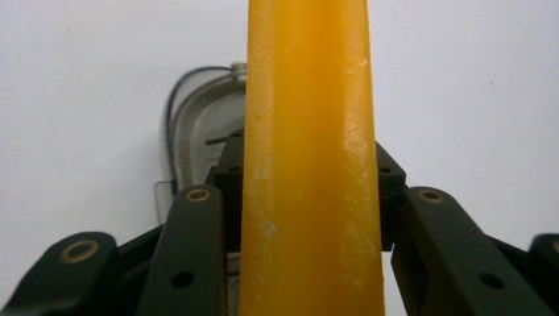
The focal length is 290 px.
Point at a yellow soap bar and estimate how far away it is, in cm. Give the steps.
Position in the image: (311, 266)
Edges: (245, 158), (375, 158)
Span in the image = 375 − 245 = 130 px
True span ≈ 3.3 cm
Depth = focal length × true span / span in the image = 290 × 3.3 / 130 = 7.4 cm
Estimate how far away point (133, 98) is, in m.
0.167
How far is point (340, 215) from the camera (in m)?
0.070
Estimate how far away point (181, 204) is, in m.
0.073
